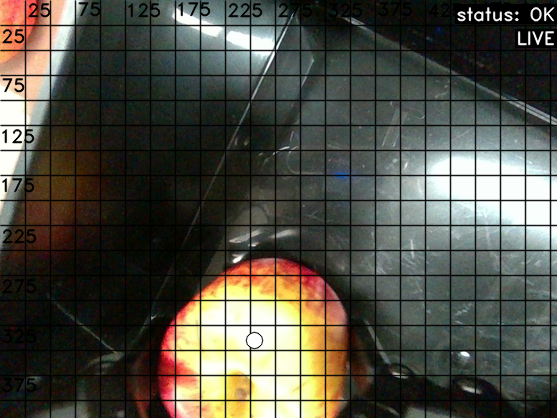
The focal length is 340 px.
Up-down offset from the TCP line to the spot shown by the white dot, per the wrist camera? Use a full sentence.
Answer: Seen from the wrist camera, the spot shown by the white dot sits off the gripper axis vertically, at 1.0in up.
